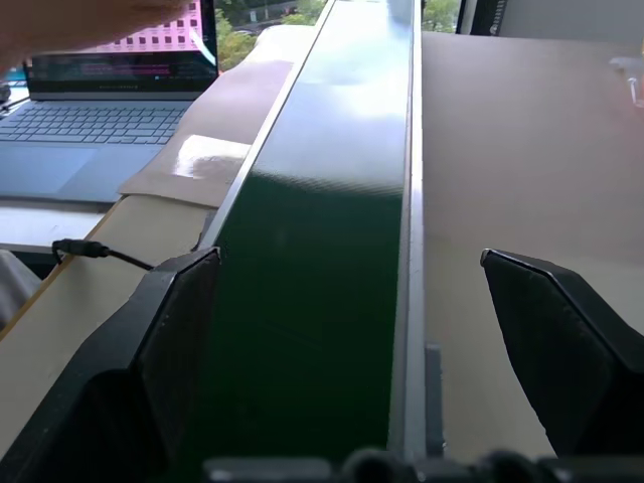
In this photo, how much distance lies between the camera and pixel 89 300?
22.3cm

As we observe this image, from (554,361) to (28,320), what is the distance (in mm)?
250

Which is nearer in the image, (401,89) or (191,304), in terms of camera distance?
(191,304)

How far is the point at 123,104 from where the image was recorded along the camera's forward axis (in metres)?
0.560

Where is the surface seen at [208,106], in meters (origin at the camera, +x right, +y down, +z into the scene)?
(-0.109, -0.135, 0.384)

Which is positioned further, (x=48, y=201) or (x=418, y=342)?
(x=48, y=201)

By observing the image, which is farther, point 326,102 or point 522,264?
point 326,102

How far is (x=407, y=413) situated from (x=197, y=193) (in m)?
0.239

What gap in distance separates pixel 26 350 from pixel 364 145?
0.660ft

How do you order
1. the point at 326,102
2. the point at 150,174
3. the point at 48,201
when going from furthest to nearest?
the point at 48,201 → the point at 150,174 → the point at 326,102

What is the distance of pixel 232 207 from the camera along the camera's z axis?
0.581ft

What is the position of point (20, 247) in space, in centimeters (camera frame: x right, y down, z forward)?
(-29.0, 0.2, 38.0)

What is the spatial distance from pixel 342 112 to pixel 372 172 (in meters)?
0.061

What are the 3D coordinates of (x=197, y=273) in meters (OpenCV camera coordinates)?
(-0.027, 0.006, 0.086)

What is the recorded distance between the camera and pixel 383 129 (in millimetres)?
218

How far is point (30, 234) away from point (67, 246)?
186mm

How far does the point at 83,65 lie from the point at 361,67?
1.661ft

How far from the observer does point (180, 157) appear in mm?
333

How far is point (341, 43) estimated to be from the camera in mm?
300

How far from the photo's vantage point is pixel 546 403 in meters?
0.075

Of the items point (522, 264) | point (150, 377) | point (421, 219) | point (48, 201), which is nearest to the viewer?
point (150, 377)

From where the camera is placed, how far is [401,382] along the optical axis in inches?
4.60

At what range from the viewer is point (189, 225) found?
0.277 meters
